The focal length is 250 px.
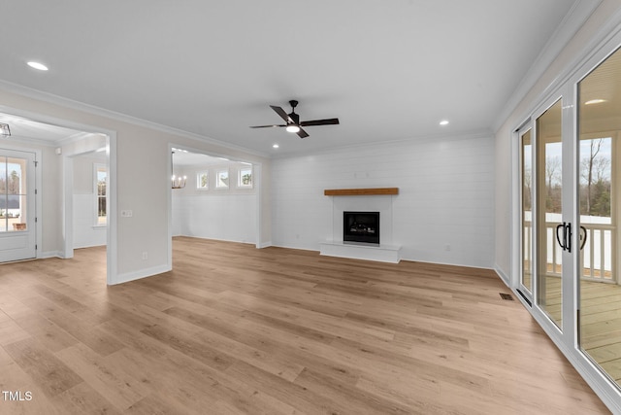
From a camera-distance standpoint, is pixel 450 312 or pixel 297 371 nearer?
pixel 297 371

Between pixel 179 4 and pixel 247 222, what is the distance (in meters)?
6.44

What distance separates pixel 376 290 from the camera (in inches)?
143

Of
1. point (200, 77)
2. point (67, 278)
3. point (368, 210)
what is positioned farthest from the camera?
point (368, 210)

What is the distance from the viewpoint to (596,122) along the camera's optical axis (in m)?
1.90

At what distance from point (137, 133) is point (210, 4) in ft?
10.8

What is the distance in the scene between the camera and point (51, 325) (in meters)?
2.56

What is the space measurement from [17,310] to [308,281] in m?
3.57

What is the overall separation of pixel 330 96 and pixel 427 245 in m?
3.78

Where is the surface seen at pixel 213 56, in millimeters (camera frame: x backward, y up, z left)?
(-2402, 1453, 933)

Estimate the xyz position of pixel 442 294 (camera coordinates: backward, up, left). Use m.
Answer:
(-3.44, -1.21, -1.83)

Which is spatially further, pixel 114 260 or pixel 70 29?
pixel 114 260

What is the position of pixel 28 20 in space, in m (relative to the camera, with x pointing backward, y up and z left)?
(-1.91, 1.43, 2.17)

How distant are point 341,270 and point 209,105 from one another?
3.53 metres

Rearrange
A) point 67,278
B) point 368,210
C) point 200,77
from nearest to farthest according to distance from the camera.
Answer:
point 200,77
point 67,278
point 368,210

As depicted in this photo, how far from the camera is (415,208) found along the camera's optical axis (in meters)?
5.43

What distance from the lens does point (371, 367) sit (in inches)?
75.1

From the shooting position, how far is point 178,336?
2352 mm

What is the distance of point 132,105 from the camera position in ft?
11.7

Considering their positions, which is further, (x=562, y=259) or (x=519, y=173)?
(x=519, y=173)

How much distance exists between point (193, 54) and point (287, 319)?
2.83m

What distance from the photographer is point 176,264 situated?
5.07m

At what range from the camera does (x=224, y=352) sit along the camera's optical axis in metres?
2.10
